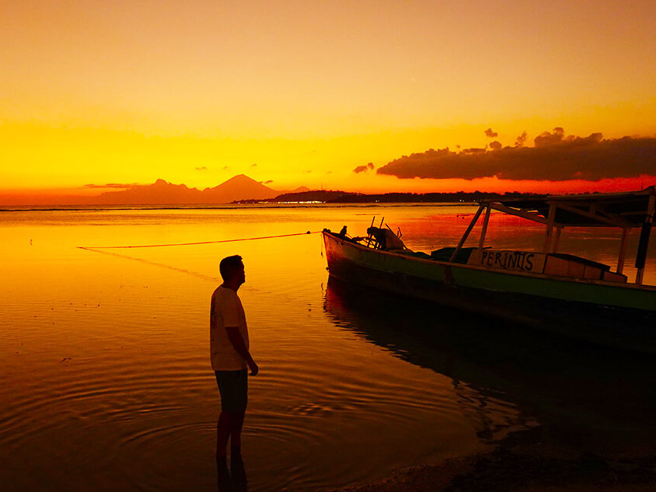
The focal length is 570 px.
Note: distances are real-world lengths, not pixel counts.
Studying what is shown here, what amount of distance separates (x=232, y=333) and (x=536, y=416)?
15.6ft

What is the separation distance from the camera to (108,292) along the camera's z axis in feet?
60.6

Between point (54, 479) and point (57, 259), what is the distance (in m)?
24.9

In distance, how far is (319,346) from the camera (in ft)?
39.4

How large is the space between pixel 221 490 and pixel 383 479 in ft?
5.51

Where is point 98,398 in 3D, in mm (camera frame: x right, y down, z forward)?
(-3472, 2304, 8551)

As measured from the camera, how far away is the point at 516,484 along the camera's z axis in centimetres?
552

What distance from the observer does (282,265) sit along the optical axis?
88.5 ft

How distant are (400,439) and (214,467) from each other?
2311mm

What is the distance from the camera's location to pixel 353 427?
7.44m

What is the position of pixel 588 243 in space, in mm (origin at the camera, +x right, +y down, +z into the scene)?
(16463, -141, 35729)

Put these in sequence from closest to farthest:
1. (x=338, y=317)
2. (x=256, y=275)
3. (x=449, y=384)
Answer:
(x=449, y=384)
(x=338, y=317)
(x=256, y=275)

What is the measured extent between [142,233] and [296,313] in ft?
135

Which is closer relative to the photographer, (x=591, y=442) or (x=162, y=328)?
(x=591, y=442)

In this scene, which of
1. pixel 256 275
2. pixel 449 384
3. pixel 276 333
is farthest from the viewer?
pixel 256 275

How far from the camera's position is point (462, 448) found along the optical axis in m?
6.82

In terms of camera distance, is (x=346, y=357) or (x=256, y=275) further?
(x=256, y=275)

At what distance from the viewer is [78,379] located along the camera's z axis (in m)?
9.48

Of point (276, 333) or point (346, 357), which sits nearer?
point (346, 357)

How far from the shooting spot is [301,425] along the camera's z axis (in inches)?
294

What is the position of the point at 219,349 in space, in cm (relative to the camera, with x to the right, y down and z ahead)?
(-111, 106, 579)

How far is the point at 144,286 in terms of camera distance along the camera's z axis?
19977mm

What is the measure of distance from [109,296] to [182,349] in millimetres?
7494
